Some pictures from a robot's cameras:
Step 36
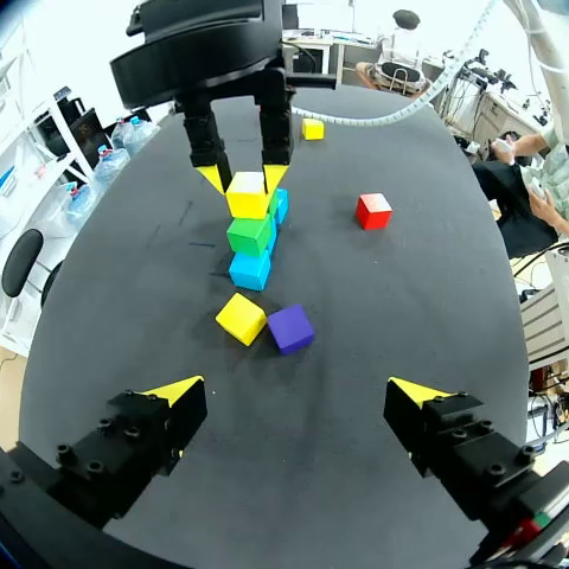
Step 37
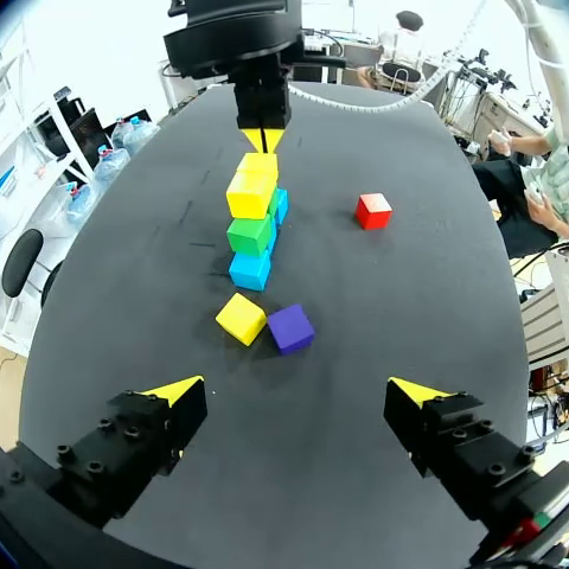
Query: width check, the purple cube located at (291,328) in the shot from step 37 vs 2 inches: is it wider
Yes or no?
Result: no
